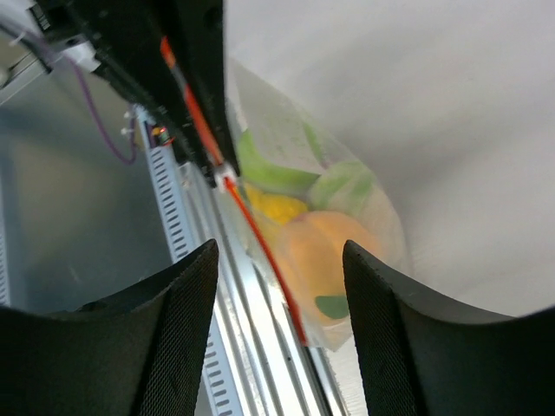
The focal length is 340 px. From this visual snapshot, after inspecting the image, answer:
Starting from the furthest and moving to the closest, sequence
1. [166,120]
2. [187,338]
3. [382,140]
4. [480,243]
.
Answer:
[382,140] → [480,243] → [166,120] → [187,338]

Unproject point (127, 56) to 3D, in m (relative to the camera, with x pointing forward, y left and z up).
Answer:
(0.126, 0.058, 0.058)

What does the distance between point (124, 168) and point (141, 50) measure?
0.45m

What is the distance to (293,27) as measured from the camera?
46.8 cm

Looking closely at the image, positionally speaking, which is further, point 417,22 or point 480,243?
point 417,22

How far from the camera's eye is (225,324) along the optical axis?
423mm

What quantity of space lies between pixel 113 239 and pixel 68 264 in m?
0.10

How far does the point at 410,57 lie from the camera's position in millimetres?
397

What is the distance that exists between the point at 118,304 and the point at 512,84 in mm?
421

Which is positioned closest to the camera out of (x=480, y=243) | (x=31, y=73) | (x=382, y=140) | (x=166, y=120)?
(x=166, y=120)

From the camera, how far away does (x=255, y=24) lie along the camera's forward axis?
49.4 cm

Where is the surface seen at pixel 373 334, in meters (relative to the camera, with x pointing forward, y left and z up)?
(0.104, -0.028, -0.038)

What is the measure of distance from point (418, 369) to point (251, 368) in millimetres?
369

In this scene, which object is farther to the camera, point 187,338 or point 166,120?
point 166,120

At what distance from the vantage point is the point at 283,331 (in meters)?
0.40

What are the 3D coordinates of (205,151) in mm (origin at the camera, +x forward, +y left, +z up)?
(175, 39, 31)

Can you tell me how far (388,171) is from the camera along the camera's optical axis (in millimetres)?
383

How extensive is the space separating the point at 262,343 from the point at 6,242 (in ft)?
1.73

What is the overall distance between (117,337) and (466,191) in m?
0.36

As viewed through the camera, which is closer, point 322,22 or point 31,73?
point 322,22

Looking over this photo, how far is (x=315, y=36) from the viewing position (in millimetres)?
452

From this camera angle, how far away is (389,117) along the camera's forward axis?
0.39 metres

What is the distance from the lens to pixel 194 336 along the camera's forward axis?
0.11 metres
